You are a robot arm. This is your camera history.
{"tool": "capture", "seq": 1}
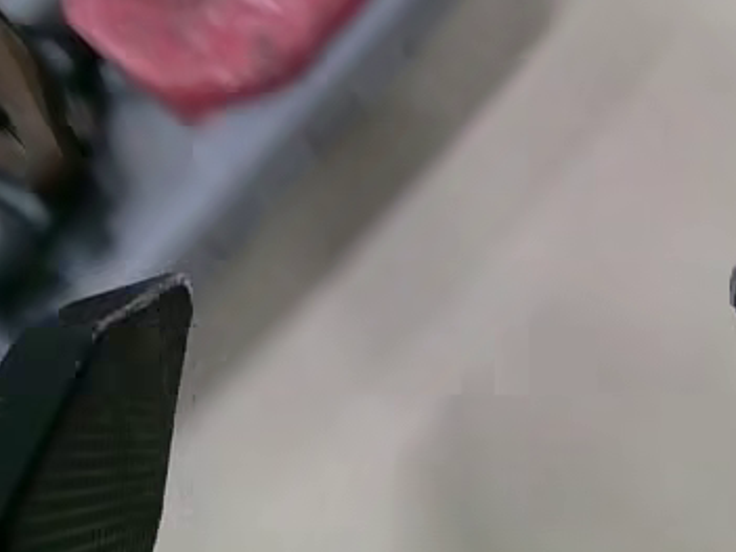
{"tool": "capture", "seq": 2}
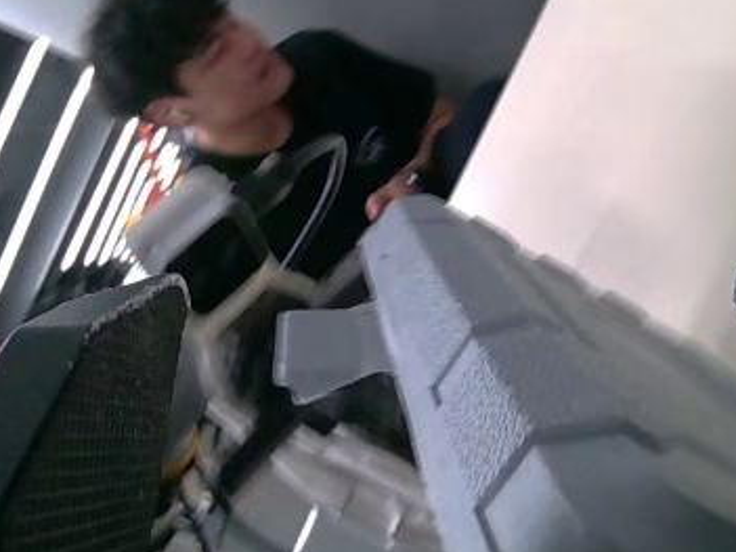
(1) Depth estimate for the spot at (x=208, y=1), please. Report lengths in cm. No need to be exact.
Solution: Roughly 100 centimeters.
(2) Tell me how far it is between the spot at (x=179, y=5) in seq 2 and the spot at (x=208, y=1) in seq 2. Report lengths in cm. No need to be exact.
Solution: My estimate is 4 centimeters.
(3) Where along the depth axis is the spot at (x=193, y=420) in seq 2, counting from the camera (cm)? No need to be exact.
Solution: 33 centimeters or so.
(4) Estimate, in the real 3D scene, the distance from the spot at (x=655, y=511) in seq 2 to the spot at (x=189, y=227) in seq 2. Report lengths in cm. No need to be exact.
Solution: Around 26 centimeters, point to point.
